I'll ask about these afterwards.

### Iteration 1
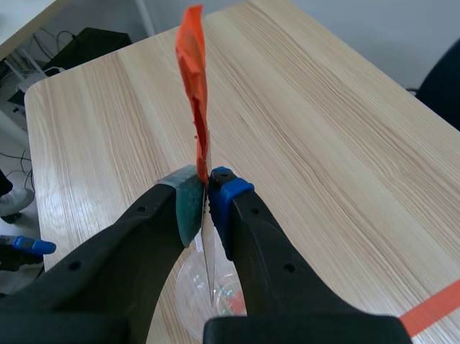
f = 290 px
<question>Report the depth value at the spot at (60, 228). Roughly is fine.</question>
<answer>Looking through the camera, the spot at (60, 228) is about 40 cm away.</answer>

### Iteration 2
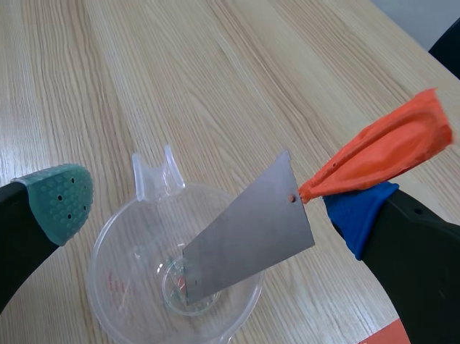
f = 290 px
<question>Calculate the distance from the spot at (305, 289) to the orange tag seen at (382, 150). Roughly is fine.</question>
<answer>The real-world distance between the spot at (305, 289) and the orange tag seen at (382, 150) is approximately 19 cm.</answer>
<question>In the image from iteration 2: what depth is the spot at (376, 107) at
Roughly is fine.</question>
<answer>Seen from the camera, the spot at (376, 107) lies at a depth of 33 cm.</answer>
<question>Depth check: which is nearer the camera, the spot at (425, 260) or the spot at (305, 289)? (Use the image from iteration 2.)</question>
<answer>Of the spot at (425, 260) and the spot at (305, 289), the lower depth value goes to the spot at (425, 260).</answer>

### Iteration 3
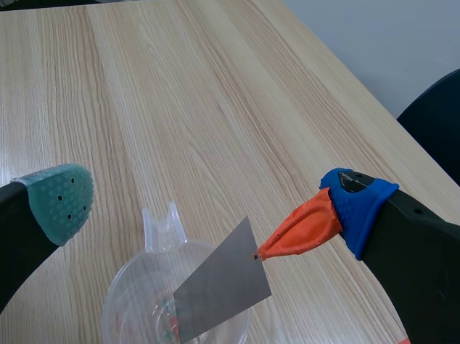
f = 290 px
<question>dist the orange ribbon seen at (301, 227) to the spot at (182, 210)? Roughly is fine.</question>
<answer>The direct distance between the orange ribbon seen at (301, 227) and the spot at (182, 210) works out to 23 cm.</answer>
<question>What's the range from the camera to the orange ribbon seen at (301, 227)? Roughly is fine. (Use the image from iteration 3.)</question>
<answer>In camera coordinates, the orange ribbon seen at (301, 227) has a depth of 10 cm.</answer>
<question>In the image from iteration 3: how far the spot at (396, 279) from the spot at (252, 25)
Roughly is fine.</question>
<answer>The spot at (252, 25) lies at a distance from the spot at (396, 279) of about 56 cm.</answer>
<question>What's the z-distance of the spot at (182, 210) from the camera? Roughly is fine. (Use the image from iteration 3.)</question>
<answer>The spot at (182, 210) has a depth from the camera of 32 cm.</answer>
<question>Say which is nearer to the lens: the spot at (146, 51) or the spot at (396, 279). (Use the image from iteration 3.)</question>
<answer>Looking at the spot at (146, 51) and the spot at (396, 279), what sits nearer the lens is the spot at (396, 279).</answer>
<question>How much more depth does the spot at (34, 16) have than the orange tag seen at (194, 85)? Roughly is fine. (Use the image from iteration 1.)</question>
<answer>From the camera, the spot at (34, 16) is more distant than the orange tag seen at (194, 85) by 63 cm.</answer>
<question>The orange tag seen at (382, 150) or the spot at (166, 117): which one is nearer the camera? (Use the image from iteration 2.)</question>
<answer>Between the orange tag seen at (382, 150) and the spot at (166, 117), the one more in the foreground is the orange tag seen at (382, 150).</answer>
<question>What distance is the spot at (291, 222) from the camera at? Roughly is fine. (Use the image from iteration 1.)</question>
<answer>The scene depth at the spot at (291, 222) is 37 cm.</answer>
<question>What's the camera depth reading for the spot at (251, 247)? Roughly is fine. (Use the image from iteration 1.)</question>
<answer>The estimated depth of the spot at (251, 247) from the camera is 8 cm.</answer>
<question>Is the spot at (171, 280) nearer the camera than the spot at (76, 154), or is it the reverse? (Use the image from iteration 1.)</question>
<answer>Out of the spot at (171, 280) and the spot at (76, 154), closest to the camera is the spot at (171, 280).</answer>
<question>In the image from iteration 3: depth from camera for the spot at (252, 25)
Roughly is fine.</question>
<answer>The photo places the spot at (252, 25) at a depth of 55 cm.</answer>
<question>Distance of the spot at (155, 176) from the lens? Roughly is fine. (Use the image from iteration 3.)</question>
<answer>Along the camera's viewing axis, the spot at (155, 176) is 34 cm out.</answer>
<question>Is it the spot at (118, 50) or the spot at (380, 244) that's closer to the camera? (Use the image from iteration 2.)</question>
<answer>Of the spot at (118, 50) and the spot at (380, 244), the one in front from the camera's view is the spot at (380, 244).</answer>
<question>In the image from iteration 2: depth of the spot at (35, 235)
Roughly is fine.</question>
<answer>Relative to the camera, the spot at (35, 235) sits at a depth of 9 cm.</answer>
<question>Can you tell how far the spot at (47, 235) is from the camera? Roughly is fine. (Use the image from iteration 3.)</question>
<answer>Measured from the camera, the spot at (47, 235) is 9 cm away.</answer>
